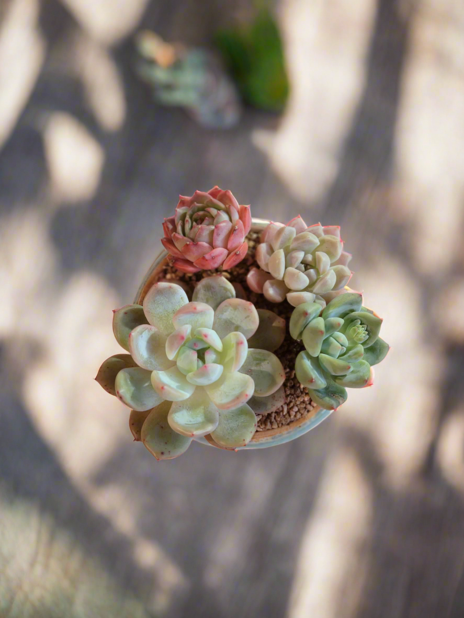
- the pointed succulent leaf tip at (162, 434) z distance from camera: 28.8 cm.
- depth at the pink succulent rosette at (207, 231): 28.7 cm.
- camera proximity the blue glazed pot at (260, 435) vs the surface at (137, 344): The surface at (137, 344).
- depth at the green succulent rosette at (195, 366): 27.7 cm.
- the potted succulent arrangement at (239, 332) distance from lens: 28.0 cm.
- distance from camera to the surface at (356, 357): 28.5 cm.
